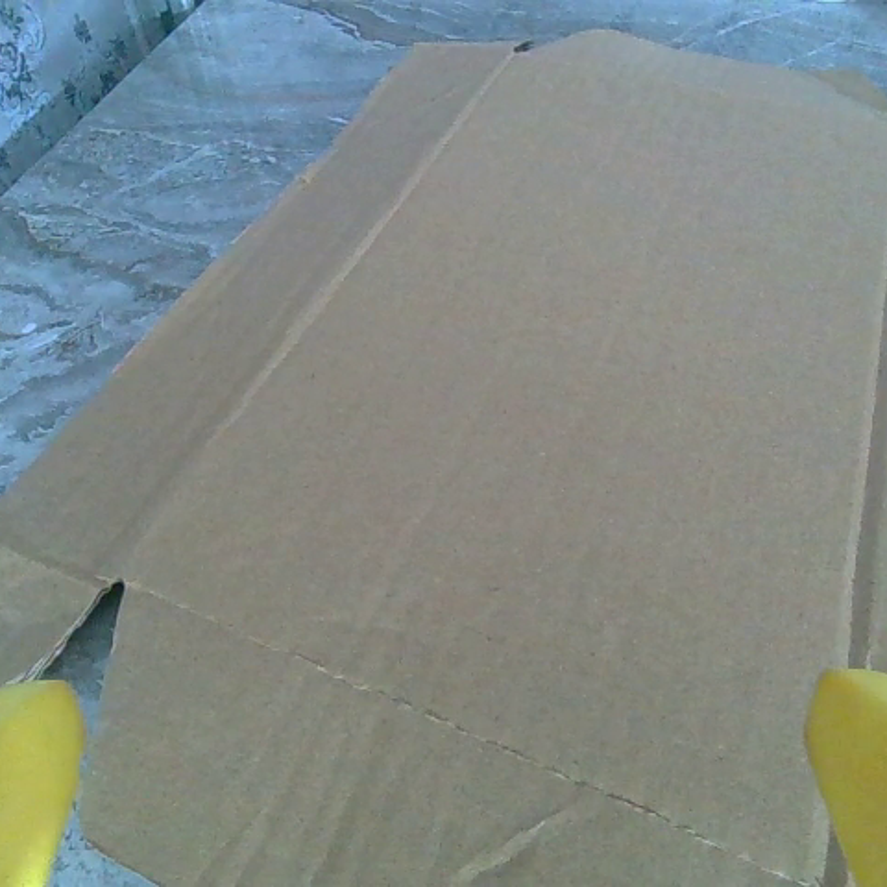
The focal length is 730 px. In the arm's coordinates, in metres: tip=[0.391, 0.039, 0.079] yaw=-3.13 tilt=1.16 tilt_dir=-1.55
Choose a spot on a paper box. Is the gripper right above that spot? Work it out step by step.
Paper box: at (547, 424)
Where the gripper would land: (451, 834)
Error right in the image ≈ 0.028 m
Error up in the image ≈ 0.101 m
Image right, in the arm's axes = (cos(yaw), sin(yaw)) = (cos(-3.13), sin(-3.13)) = (-1.000, -0.012)
Image up, in the arm's axes = (-sin(yaw), cos(yaw)) = (0.012, -1.000)
Move = error right * image right + error up * image up = 0.028 * (-1.000, -0.012) + 0.101 * (0.012, -1.000) = (-0.027, -0.101) m
Goal = tip + move = (0.391, 0.039) + (-0.027, -0.101) = (0.364, -0.062) m
Length of the move = sqrt((-0.027)^2 + (-0.101)^2) = 0.105 m
Lined up (within 0.02 m)? 0.105 >= 0.02, so no
